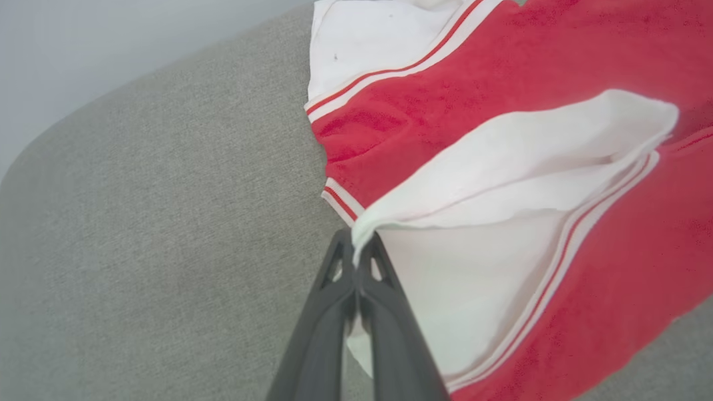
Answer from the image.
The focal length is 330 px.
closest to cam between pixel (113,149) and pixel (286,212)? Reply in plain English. Looks like pixel (286,212).
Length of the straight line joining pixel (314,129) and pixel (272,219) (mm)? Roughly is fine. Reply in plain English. About 73 mm.
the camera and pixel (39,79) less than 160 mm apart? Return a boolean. false
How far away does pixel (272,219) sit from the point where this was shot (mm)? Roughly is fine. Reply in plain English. 236 mm, roughly.
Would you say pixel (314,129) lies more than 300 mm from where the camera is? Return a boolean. false
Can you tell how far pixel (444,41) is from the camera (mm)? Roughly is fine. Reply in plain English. Close to 235 mm.
